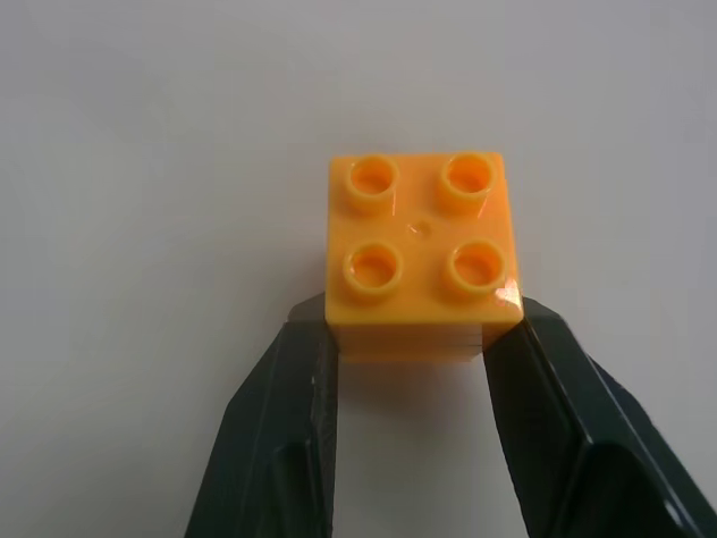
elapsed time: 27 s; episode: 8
Q1. In this picture, how far from the camera is the spot at [498, 411] (centimetres)? Format: JSON
A1. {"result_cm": 8.3}

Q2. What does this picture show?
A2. A dark two-fingered gripper is at an orange toy building block with four round studs on top, seen against a plain pale grey surface.

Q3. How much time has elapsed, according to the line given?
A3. The elapsed time is 27 s.

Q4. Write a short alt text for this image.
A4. An orange toy brick between the dark jaws of a gripper.

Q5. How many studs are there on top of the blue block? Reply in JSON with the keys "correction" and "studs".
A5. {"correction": "The block is orange, not blue.", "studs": 4}

Q6. How far away from the viewer does the orange-yellow cube at [422, 253] sit (centimetres)? Format: JSON
A6. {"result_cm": 8.0}

